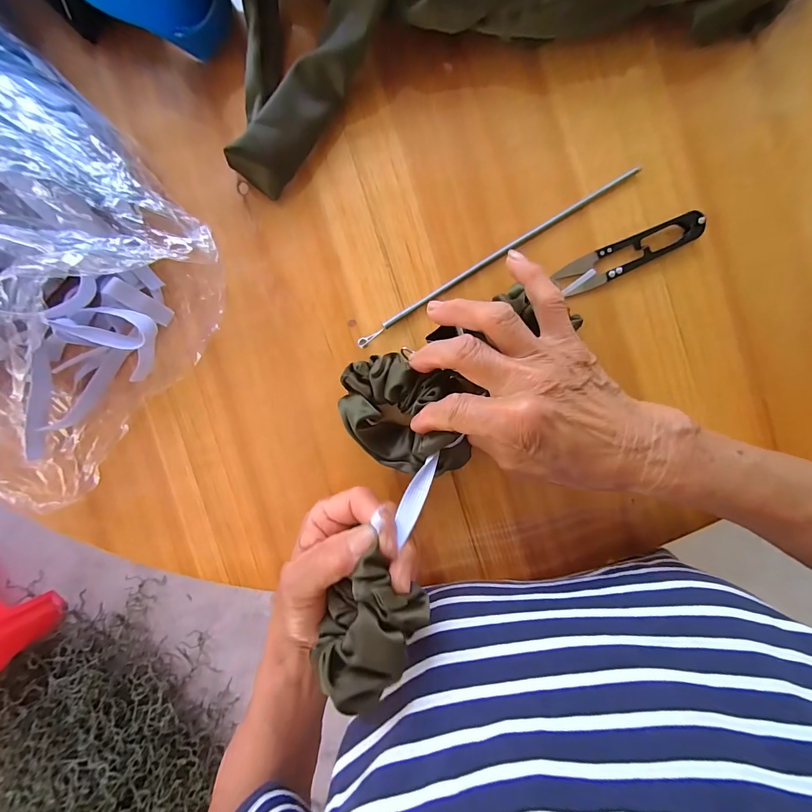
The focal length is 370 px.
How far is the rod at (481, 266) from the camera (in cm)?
25.7
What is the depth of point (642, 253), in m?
0.246
